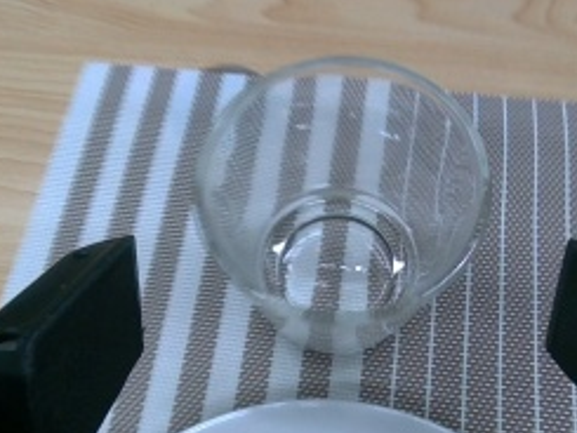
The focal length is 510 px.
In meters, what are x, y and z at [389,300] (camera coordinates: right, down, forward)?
(0.039, 0.032, 0.196)

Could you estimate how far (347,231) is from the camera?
0.203 meters

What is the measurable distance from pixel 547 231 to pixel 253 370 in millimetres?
130

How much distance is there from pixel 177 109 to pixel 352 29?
0.306ft

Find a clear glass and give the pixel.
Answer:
(342, 201)

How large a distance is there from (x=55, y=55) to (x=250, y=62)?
0.331ft

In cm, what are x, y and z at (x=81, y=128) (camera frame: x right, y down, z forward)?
(-9.8, -4.2, 24.4)

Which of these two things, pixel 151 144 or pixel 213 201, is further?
pixel 151 144

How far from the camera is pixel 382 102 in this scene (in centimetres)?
15.4

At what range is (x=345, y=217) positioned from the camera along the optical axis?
19.9 cm

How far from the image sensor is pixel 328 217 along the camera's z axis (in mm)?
199

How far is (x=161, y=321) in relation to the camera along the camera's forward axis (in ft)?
0.670

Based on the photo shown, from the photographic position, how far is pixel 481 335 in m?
0.192

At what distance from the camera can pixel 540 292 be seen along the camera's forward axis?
0.644ft

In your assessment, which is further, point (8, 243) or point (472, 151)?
point (8, 243)

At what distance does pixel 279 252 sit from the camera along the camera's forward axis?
195 millimetres

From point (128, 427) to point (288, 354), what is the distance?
0.066 metres

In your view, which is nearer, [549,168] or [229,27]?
[549,168]
